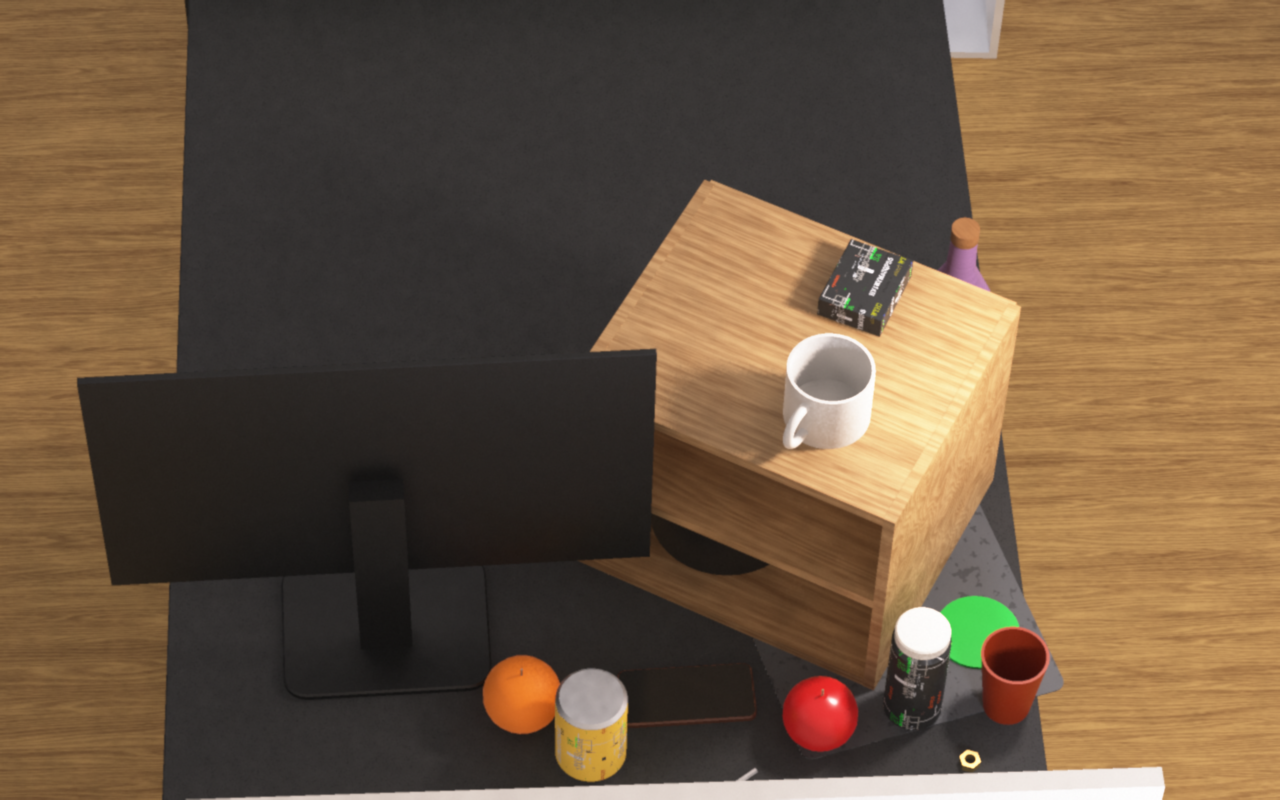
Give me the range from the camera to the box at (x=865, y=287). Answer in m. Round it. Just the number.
3.8
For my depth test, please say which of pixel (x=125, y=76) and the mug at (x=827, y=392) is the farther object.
pixel (x=125, y=76)
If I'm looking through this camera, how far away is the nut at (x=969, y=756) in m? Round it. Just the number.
3.8
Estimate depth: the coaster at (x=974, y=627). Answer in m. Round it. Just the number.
3.9
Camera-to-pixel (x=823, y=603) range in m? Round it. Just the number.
3.9
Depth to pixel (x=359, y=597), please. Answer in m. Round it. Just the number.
3.8
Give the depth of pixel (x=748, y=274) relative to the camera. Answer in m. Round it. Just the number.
3.8
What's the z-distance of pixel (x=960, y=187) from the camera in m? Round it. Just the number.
4.3
